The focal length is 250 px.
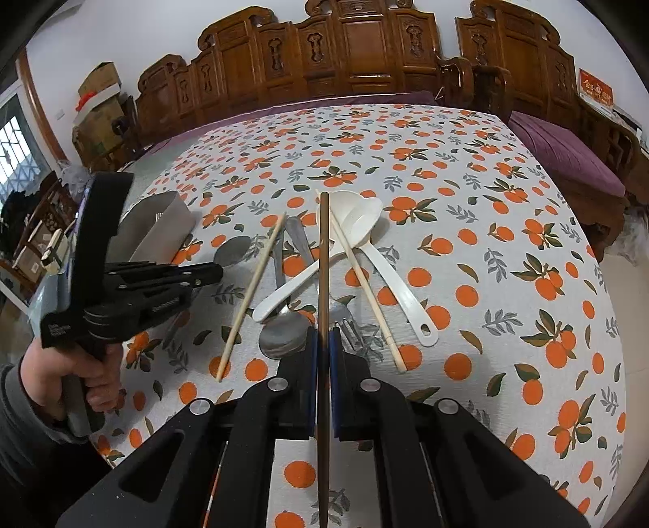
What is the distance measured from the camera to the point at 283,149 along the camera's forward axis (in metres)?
0.414

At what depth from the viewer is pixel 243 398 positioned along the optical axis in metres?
0.071

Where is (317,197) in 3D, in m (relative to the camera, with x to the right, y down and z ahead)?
(-0.007, -0.095, 0.298)

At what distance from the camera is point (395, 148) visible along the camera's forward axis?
34.8 cm

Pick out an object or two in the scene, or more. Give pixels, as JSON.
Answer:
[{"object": "dark chopstick", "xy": [323, 260]}]

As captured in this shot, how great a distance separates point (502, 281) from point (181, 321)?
31.2 cm

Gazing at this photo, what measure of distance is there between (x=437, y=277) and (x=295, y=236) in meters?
0.148

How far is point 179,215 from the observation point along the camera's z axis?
28.8 centimetres

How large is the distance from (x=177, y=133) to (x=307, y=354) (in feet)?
6.313

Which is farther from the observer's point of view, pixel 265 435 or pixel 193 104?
pixel 193 104

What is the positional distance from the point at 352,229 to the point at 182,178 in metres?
0.435

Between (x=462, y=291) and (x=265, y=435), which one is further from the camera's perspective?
(x=462, y=291)

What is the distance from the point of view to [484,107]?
577 mm

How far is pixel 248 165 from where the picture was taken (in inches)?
15.76

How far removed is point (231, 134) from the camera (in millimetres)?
562

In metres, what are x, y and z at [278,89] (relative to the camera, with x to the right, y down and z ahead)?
(-0.239, -0.977, 1.050)

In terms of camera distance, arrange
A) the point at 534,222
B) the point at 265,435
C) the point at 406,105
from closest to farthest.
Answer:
the point at 265,435, the point at 534,222, the point at 406,105

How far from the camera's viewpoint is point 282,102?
1.090 metres
